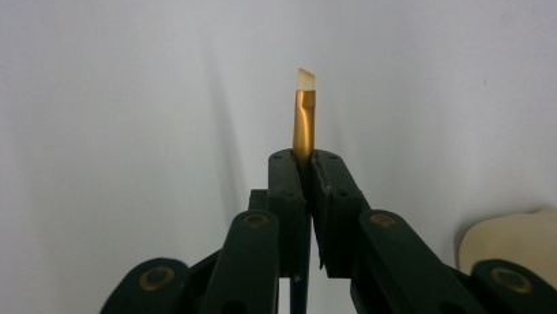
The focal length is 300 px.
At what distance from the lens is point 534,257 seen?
139 millimetres

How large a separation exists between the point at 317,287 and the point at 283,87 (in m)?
0.121

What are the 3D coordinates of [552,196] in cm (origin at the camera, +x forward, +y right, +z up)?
(19.1, 17.7, -2.5)

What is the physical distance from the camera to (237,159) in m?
0.168

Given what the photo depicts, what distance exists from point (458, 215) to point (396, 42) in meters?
0.113

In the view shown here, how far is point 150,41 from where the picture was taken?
0.158 m

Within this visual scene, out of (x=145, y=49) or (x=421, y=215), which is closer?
(x=145, y=49)

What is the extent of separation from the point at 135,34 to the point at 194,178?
8.4 centimetres

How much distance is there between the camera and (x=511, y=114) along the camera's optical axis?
18.3 cm

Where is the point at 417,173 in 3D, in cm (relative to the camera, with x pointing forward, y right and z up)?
(18.0, 8.5, -1.0)

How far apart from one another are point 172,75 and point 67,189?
0.085 m

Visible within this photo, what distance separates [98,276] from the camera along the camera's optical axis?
16.6cm

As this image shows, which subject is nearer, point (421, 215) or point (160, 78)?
point (160, 78)

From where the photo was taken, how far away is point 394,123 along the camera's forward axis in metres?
0.176

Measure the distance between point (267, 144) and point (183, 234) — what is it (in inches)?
2.78

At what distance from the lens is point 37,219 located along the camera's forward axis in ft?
0.526

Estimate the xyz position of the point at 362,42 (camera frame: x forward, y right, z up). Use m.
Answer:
(0.170, 0.049, 0.066)

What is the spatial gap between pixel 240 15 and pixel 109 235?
0.143 metres

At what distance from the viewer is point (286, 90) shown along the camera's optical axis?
16.8 centimetres

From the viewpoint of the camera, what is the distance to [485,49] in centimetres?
17.8
